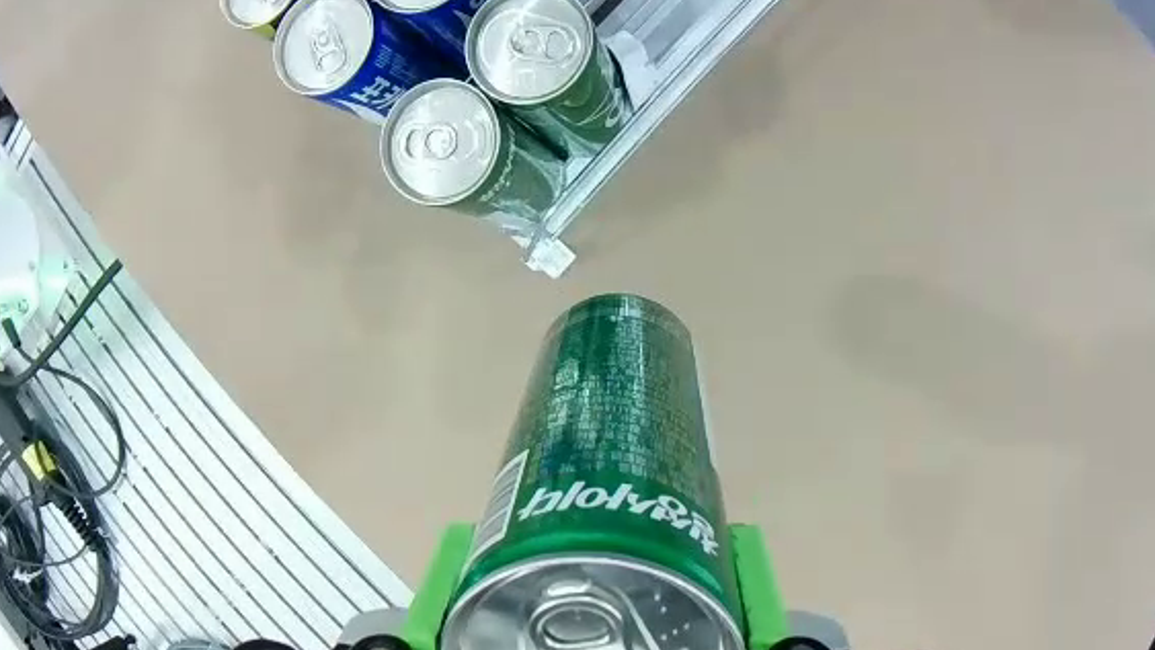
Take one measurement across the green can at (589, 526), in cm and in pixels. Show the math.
Actual span ≈ 4.4 cm
Edge pixels: (493, 493), (735, 576)
Span in the image = √((735 − 493)² + (576 − 493)²) = 256 px
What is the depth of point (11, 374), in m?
0.647
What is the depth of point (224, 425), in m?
0.630
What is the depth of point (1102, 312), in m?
0.365
